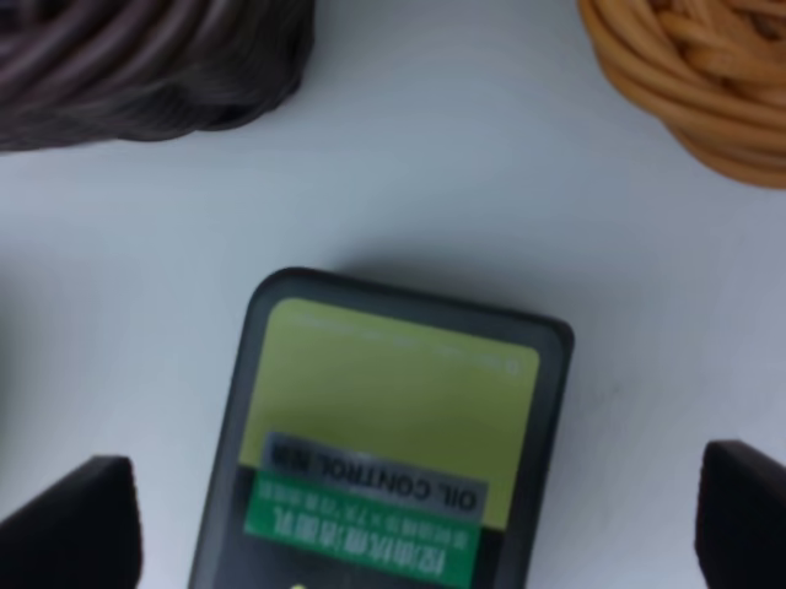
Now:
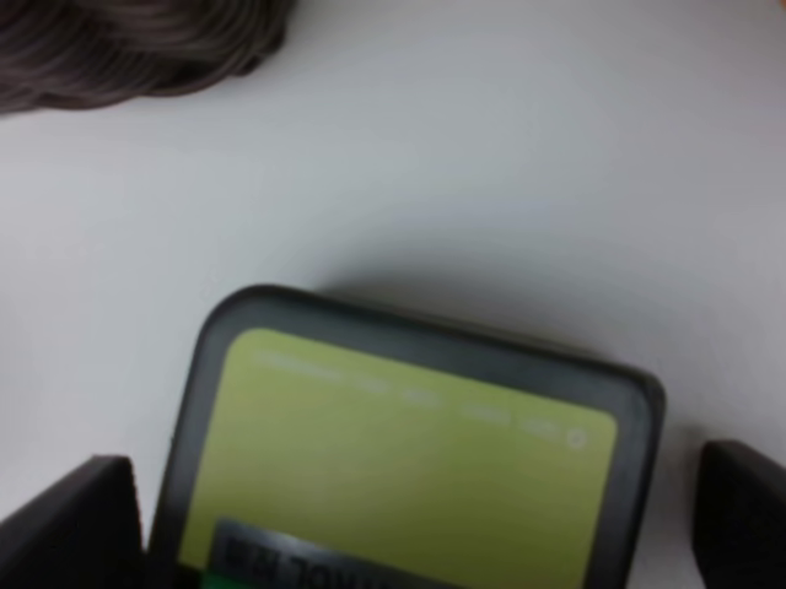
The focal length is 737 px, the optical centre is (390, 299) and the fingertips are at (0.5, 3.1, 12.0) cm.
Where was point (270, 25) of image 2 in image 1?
[294, 73]
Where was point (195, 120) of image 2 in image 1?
[239, 146]
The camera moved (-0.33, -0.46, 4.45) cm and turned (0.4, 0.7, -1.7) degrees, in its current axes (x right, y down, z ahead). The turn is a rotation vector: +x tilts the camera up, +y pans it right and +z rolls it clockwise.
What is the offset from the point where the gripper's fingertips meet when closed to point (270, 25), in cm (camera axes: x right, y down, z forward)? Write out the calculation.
Same point in image 1: (294, 73)
Lens distortion: small
Corrected for the turn = (294, 73) rotated by (-0.4, -0.7, 1.7) degrees = (292, 75)
Disparity in y = 75 - 25 = 50 px
Pixels from centre = 75 - 299 = -224 px
Depth = (focal length * move down - pixels from centre * move ahead) / disparity = (737 * (-0.46) - (-224) * 4.45) / 50 = (-339.02 - (-996.8)) / 50 = 657.78 / 50 = 13.2 cm
Right of the camera = (x - centre x) * depth / focal length = (270 - 390) * 13.2 / 737 = -2.1 cm
Down from the camera = (y - centre y) * depth / focal length = (25 - 299) * 13.2 / 737 = -4.9 cm
Offset = (right, down, depth) - fingertips = (-2.1, -4.9, 13.2) - (0.5, 3.1, 12.0) = (-2.6, -8.0, 1.2) cm
Between the fingers? no
